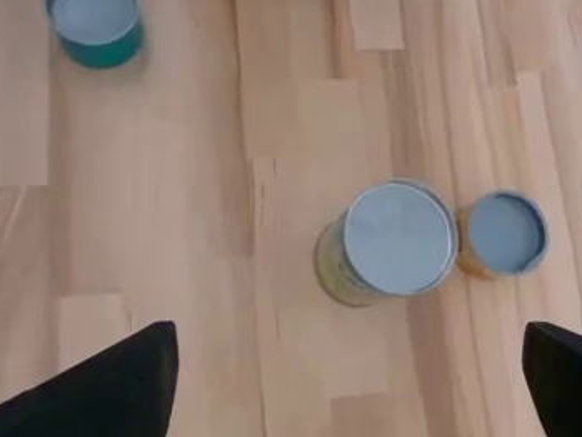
> Which lies at the greater depth: the yellowish can at pixel 387,246 or point 296,299?
point 296,299
> Which lies at the greater depth: point 134,326 or point 511,15?
point 511,15
> Which lies at the greater depth: point 372,399 or point 562,34?
point 562,34
> Which lies at the greater depth: point 4,244 or point 224,10?
point 224,10
> Checking: how far is the short teal tin at pixel 95,12 from my camera right now?
~15 inches
> how far away is the yellowish can at pixel 387,246 from the short teal tin at pixel 95,12
~10 inches
> What distance is there between point 134,326 and point 4,244?
~4 inches
